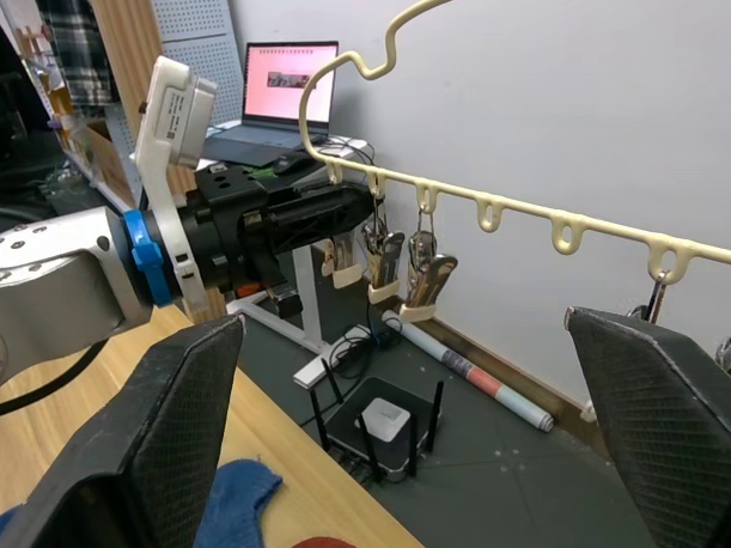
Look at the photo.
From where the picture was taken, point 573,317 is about 10.6 centimeters away.
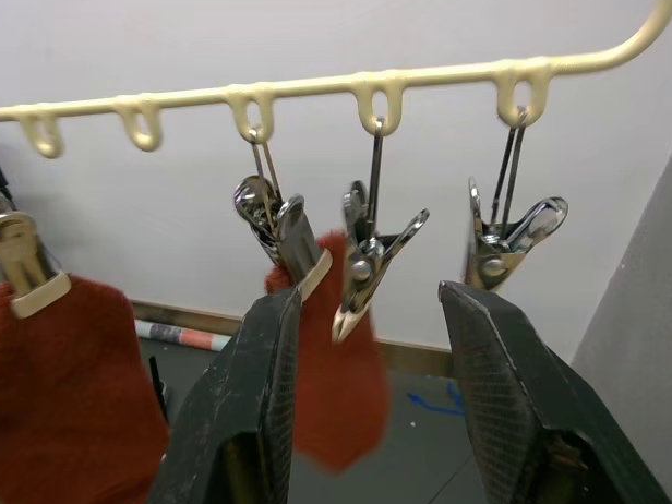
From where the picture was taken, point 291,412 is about 7.7 centimeters away.
